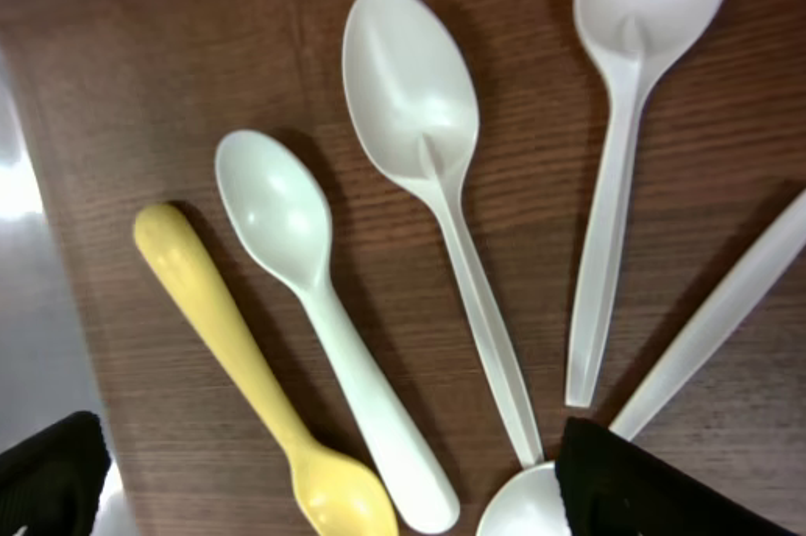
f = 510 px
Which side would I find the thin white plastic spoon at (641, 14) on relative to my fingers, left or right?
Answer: Right
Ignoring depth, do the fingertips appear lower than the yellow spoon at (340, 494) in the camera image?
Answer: No
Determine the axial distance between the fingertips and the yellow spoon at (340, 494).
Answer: 6.1 cm
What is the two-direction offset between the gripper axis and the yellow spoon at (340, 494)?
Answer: 0.3 cm to the right and 8.8 cm down
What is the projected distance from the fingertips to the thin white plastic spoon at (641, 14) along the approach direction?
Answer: 9.0 cm
